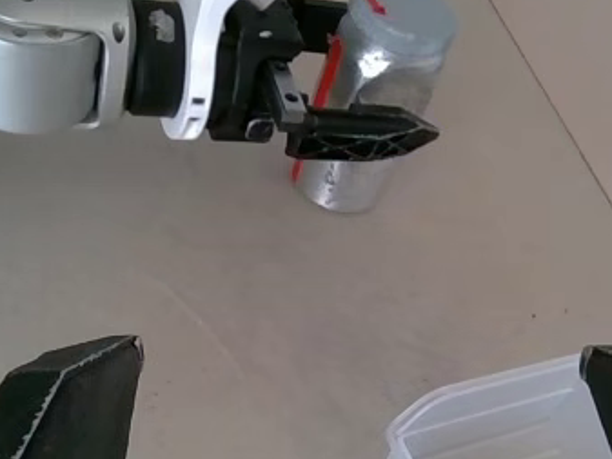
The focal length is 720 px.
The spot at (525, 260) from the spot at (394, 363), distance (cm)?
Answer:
12.1
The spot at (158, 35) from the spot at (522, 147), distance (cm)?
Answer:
28.6
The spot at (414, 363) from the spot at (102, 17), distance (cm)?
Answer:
20.5
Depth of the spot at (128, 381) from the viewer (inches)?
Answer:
3.8
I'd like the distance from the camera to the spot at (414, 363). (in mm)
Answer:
344
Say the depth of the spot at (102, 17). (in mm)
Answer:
279
